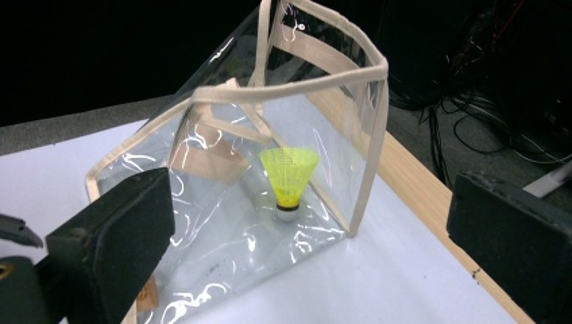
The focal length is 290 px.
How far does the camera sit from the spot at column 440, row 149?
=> ~139.9 centimeters.
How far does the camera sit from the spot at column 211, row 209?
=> ~34.6 centimeters.
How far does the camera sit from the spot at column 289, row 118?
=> ~46.5 centimeters.
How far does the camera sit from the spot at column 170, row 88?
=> ~125.6 centimeters.
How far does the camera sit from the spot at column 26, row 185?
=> ~34.2 centimeters.
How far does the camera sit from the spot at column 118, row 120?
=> ~117.1 centimeters.
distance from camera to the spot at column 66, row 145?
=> ~38.6 centimeters.
